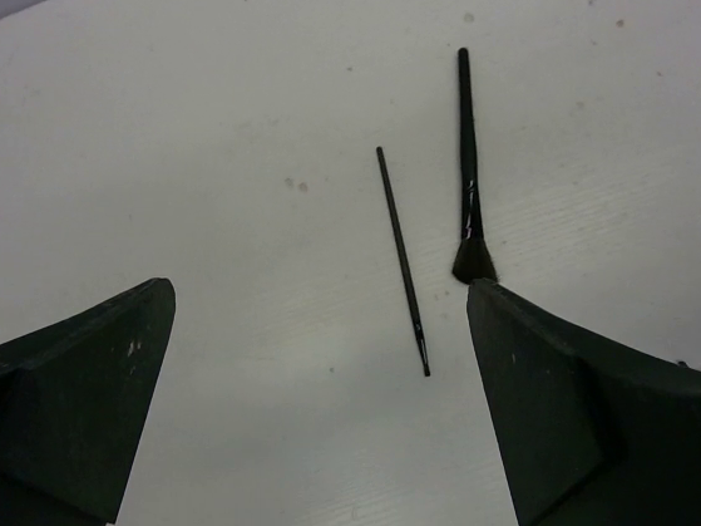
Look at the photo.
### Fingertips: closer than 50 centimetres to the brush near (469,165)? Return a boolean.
true

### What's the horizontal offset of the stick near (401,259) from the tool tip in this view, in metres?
right by 0.050 metres

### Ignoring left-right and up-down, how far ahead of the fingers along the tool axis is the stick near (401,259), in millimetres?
120 millimetres

